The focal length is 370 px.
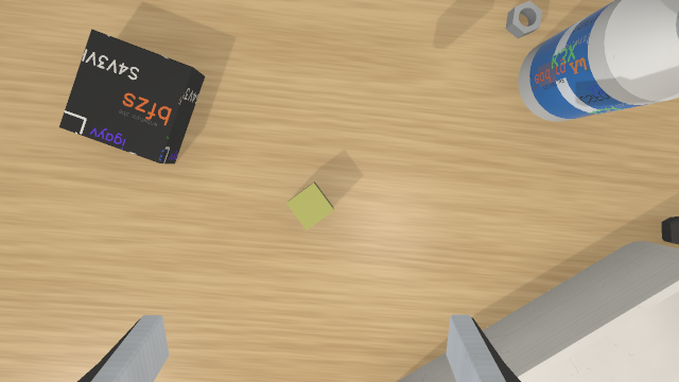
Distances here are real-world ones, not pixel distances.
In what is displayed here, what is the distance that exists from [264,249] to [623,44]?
237 mm

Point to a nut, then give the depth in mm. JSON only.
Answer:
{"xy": [529, 14], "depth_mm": 259}

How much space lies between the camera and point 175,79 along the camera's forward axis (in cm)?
23.3

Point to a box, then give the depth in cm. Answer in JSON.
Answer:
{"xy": [132, 99], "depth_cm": 23.2}

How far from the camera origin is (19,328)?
0.263 meters

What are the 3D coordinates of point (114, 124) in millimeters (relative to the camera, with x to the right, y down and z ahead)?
(-141, -41, 233)

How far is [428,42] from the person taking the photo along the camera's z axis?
10.33 inches

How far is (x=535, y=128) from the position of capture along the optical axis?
26.9cm

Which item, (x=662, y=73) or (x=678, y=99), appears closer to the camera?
(x=662, y=73)

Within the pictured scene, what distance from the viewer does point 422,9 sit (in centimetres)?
26.1

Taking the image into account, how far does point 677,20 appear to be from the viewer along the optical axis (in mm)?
161

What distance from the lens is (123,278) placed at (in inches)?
10.39

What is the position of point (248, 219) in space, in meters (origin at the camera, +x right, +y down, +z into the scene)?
(-0.064, 0.020, 0.265)

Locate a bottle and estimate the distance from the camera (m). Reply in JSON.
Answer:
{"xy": [605, 62], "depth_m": 0.186}

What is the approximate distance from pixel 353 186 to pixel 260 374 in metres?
0.153

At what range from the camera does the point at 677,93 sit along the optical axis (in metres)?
0.185

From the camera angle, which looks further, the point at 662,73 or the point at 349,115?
the point at 349,115

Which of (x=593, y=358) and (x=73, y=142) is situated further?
(x=593, y=358)

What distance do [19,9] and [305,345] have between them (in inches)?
11.89

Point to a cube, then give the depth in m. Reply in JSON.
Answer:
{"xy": [310, 206], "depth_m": 0.244}

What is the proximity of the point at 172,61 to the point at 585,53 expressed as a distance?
237mm
